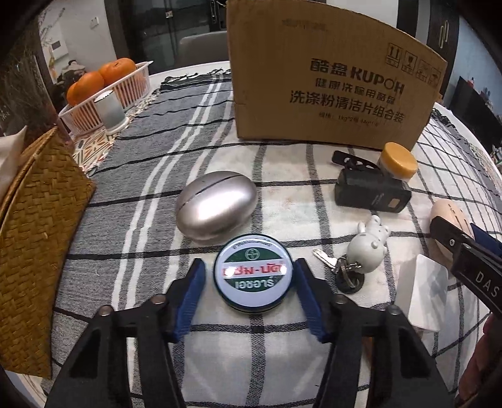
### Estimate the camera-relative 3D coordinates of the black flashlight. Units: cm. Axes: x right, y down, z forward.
(9.7, -1.7, 13.1)

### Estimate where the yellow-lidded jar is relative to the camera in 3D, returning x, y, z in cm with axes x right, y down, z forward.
(12.9, -4.6, 12.6)

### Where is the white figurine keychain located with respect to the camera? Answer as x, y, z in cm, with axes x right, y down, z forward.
(7.0, 1.9, 9.8)

